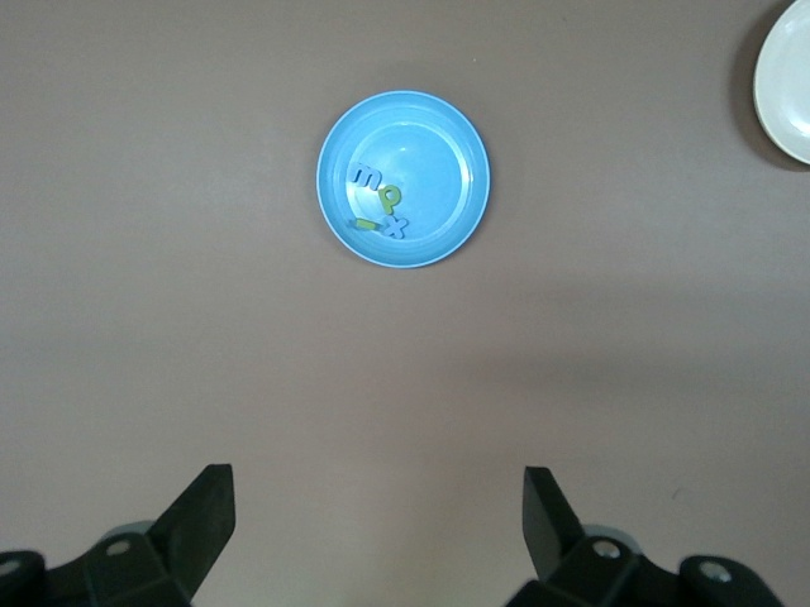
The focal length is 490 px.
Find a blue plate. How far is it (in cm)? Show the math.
Pixel: (403, 165)
Edge pixels: (403, 91), (403, 267)
Size in pixels = 267 − 91 = 176 px
Actual size ≈ 19.9 cm
Distance from the camera = focal length × actual size / size in pixels = 490 × 19.9 / 176 = 55.4 cm
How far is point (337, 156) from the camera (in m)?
0.571
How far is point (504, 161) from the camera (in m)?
0.578
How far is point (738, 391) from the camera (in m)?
0.611
